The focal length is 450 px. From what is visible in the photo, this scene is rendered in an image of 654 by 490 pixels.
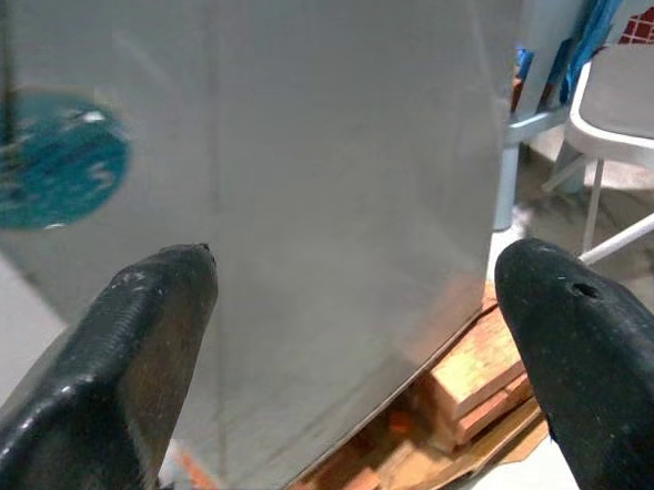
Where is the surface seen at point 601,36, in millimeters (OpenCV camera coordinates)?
(537, -410, 867)

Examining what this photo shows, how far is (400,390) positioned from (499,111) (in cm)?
44.0

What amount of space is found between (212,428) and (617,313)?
0.422 metres

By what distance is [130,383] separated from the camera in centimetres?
6.1

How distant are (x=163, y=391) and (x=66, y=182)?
19.5 cm

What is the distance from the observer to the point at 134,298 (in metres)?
0.069

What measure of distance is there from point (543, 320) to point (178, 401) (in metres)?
0.070

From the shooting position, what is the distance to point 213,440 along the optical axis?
0.438 meters

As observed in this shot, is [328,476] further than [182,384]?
Yes

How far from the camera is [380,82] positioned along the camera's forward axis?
1.136 ft

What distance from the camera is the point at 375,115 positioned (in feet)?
1.183

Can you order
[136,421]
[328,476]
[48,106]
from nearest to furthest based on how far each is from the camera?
[136,421], [48,106], [328,476]

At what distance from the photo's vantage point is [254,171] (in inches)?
12.07

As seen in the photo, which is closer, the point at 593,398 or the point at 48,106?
the point at 593,398

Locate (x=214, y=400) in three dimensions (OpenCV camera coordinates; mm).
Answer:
(-101, 141, 405)

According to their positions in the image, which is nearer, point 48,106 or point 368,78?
point 48,106

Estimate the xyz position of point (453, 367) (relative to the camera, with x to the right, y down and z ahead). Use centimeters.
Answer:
(20.4, 19.8, 72.0)

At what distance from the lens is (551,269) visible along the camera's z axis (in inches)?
3.30

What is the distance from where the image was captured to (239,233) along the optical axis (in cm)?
32.4

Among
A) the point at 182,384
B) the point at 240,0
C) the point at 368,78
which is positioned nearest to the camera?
the point at 182,384

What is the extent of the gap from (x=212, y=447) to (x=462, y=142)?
401mm

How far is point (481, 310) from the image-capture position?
772 millimetres
